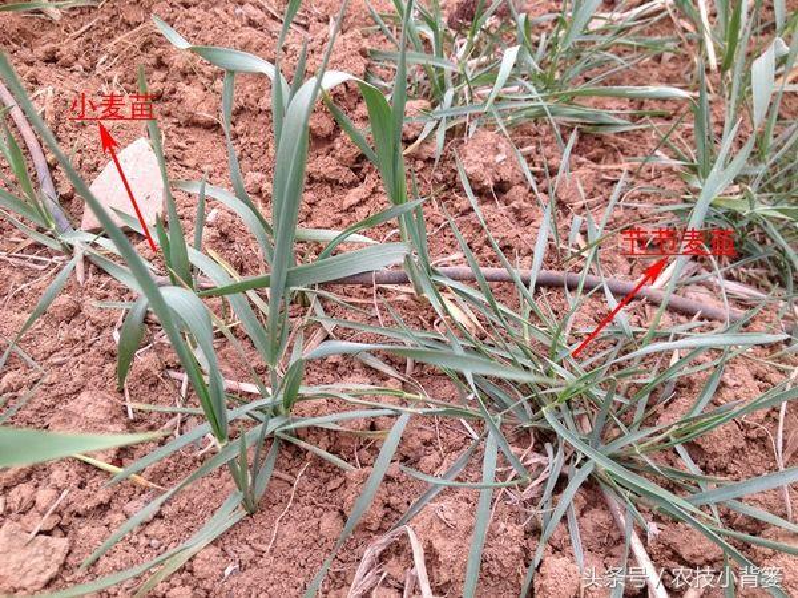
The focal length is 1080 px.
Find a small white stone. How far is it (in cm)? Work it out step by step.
Pixel: (138, 182)
Edges: (93, 230), (154, 153)
Apparent size = sqrt((154 - 93)^2 + (230 - 153)^2) = 98 px
Actual size ≈ 5.5 cm
Distance = focal length * actual size / apparent size = 1080 * 5.5 / 98 = 60.6 cm
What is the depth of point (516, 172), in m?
0.649
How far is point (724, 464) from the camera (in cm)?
55.3
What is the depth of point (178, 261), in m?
0.509
